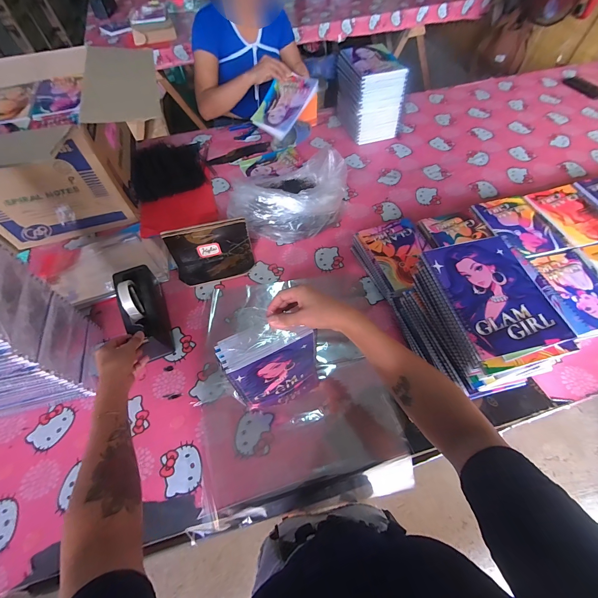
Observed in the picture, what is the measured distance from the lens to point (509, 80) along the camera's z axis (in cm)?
132.2

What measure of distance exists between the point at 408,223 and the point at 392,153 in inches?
16.11

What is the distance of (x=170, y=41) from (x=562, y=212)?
2.088 meters

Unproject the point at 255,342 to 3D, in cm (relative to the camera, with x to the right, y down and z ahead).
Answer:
(-6.9, 6.8, 46.7)

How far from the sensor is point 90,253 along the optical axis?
2.920 feet

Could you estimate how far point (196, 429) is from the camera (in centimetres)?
59.2

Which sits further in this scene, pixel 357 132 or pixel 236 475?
pixel 357 132

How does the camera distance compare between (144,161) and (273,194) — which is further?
(144,161)

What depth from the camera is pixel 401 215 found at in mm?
889

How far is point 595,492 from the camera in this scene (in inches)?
52.25

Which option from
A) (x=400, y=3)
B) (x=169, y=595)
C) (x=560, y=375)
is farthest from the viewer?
(x=400, y=3)

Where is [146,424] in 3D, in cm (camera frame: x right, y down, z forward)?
(-30.4, 25.1, 59.8)

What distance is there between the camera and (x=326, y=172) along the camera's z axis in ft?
2.670

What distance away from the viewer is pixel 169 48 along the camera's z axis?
170.4 cm

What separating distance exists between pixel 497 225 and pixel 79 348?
3.411 feet

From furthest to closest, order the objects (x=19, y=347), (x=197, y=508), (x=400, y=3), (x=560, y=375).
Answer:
(x=400, y=3) → (x=560, y=375) → (x=197, y=508) → (x=19, y=347)

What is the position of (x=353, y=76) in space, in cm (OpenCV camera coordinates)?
(17.6, -72.2, 97.2)

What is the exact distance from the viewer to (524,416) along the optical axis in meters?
0.599

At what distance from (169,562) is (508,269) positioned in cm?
154.8

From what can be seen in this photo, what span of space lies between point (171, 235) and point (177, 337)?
239 millimetres

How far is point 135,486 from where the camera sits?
396mm

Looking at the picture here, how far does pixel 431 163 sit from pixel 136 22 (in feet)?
6.064

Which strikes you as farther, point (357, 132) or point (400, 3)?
point (400, 3)
